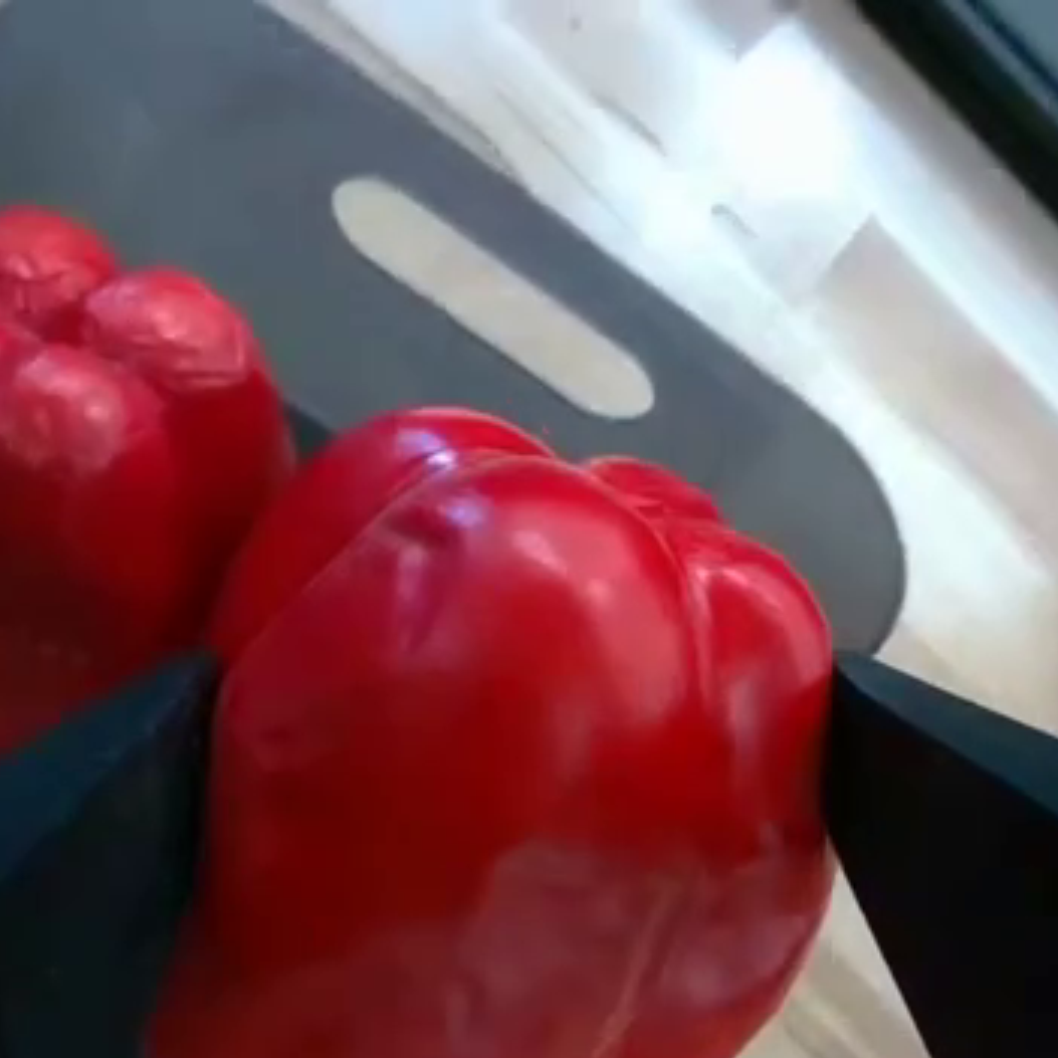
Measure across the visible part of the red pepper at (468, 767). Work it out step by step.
Physical size ≈ 6.0 cm
Opposite edges: (212, 767), (821, 767)
Apparent size = 821 − 212 = 609 px
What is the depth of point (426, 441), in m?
0.108
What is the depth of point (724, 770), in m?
0.091
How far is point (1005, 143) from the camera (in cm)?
28.7
